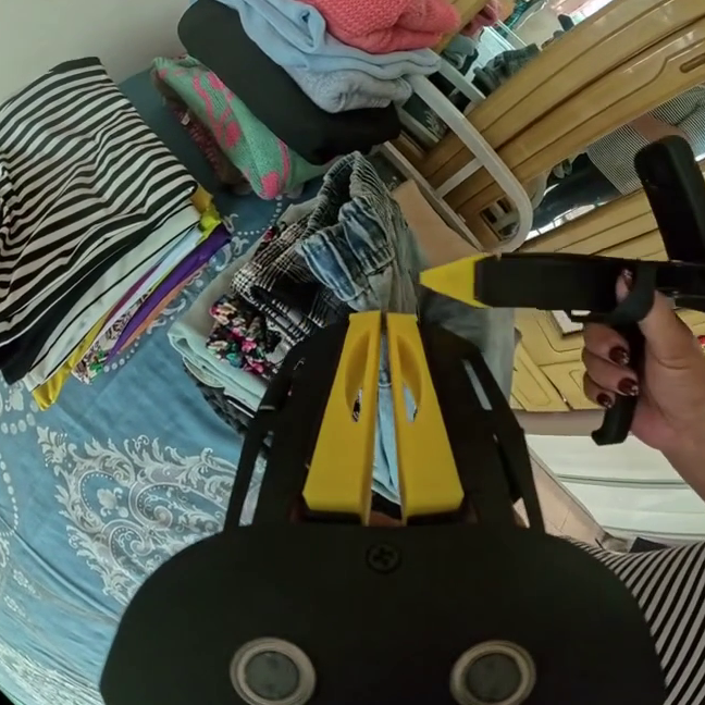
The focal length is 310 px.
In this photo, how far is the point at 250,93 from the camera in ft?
1.111

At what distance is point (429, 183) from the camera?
28.61 inches

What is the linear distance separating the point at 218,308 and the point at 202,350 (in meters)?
0.040

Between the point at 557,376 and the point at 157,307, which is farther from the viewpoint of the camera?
the point at 557,376

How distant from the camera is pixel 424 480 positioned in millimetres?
67

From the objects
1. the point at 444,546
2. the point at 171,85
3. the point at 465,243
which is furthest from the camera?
the point at 465,243

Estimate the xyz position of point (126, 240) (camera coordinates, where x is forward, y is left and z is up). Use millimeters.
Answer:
(266, 249, 112)

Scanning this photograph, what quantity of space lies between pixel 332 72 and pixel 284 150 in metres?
0.145

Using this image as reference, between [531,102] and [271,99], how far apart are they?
0.539 m

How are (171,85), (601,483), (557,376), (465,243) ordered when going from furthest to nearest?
(601,483) > (557,376) > (465,243) > (171,85)

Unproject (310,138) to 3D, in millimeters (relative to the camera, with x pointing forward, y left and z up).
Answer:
(379, 69, 312)

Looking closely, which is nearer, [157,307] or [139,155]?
[139,155]

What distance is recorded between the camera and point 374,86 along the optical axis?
0.361 metres

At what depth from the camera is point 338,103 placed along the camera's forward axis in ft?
1.182

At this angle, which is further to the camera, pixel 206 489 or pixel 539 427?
pixel 539 427

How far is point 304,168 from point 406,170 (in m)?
0.370

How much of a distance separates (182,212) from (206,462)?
1.290 ft

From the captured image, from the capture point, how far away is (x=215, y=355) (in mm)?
242

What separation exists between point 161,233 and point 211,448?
35.1 cm

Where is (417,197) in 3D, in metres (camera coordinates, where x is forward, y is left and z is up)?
(0.631, -0.145, 0.356)

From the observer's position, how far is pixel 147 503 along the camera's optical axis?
430 mm

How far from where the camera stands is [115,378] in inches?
16.88

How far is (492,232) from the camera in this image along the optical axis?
2.631 ft
